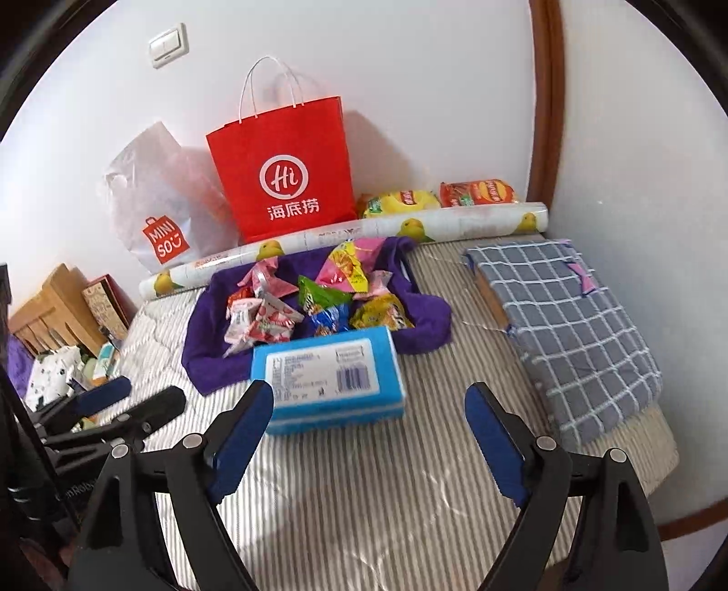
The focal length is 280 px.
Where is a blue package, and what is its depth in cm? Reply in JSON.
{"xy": [345, 378], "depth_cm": 26.3}
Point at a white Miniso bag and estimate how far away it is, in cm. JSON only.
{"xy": [170, 216], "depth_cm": 39.2}
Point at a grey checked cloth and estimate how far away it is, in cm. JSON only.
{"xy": [582, 352], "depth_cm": 28.3}
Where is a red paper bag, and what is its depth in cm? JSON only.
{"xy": [281, 162], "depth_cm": 39.9}
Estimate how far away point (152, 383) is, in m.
0.338
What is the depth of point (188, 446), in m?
0.063
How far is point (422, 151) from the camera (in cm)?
53.4
